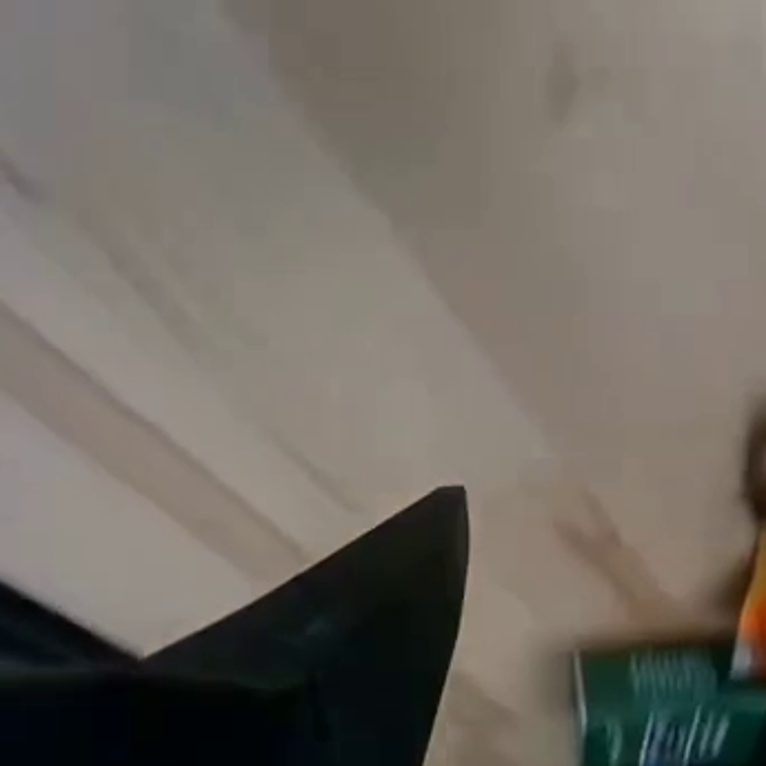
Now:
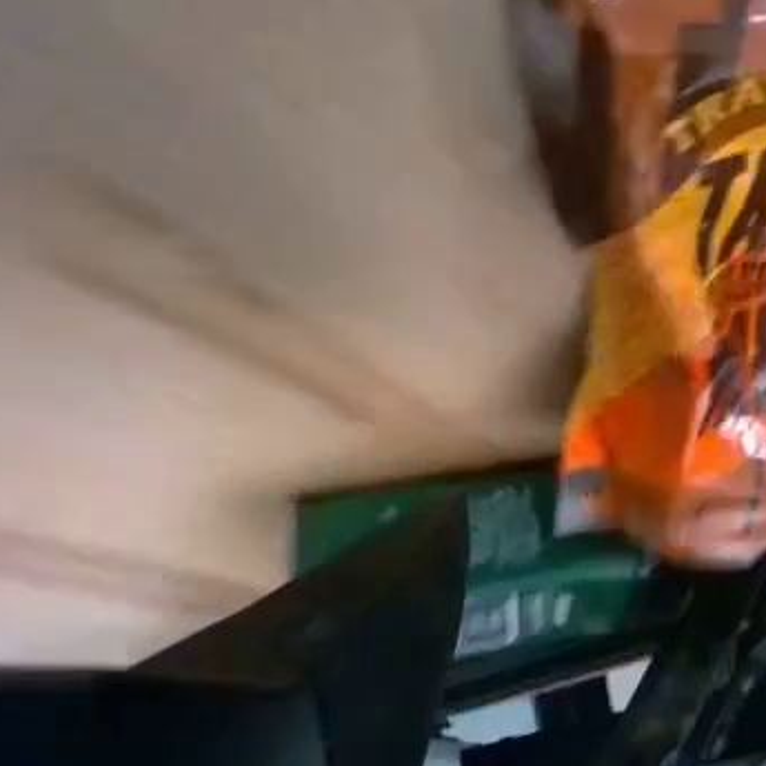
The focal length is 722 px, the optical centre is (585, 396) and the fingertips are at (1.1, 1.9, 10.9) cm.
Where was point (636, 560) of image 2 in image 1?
out of view
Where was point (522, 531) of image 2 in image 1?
[710, 677]
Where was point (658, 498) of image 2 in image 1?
out of view
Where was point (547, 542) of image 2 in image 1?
[721, 687]
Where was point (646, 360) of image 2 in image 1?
out of view
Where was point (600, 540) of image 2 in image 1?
[754, 689]
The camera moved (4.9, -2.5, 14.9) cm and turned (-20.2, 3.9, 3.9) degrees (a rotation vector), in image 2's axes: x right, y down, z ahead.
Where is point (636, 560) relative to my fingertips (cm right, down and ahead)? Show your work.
Match in image 1: out of view, so can't triangulate
Estimated depth: about 18.3 cm
Right of the camera = (x - centre x) * depth / focal length = (636 - 585) * 18.3 / 722 = 1.3 cm
Down from the camera = (y - centre y) * depth / focal length = (560 - 396) * 18.3 / 722 = 4.2 cm
From the fingertips = (right, down, depth) - fingertips = (1.3, 4.2, 18.3) - (1.1, 1.9, 10.9) = (0.2, 2.3, 7.4) cm
If I closed now, would that point be between the fingertips? no
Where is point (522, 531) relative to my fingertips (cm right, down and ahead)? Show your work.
Match in image 1: (710, 677)
Lens distortion: small
With the camera's turn undone = (710, 677) rotated by (20.2, -3.9, -3.9) degrees = (662, 402)
Shift in x = 662 - 522 = 140 px
Pixels from centre = 662 - 585 = 77 px
Depth = (focal length * move right - pixels from centre * move ahead) / shift = (722 * 4.9 - 77 * 14.9) / 140 = (3537.8 - 1147.3) / 140 = 2390.5 / 140 = 17.1 cm
Right of the camera = (x - centre x) * depth / focal length = (522 - 585) * 17.1 / 722 = -1.5 cm
Down from the camera = (y - centre y) * depth / focal length = (531 - 396) * 17.1 / 722 = 3.2 cm
From the fingertips = (right, down, depth) - fingertips = (-1.5, 3.2, 17.1) - (1.1, 1.9, 10.9) = (-2.6, 1.3, 6.2) cm
If I closed now, would that point be between the fingertips? no
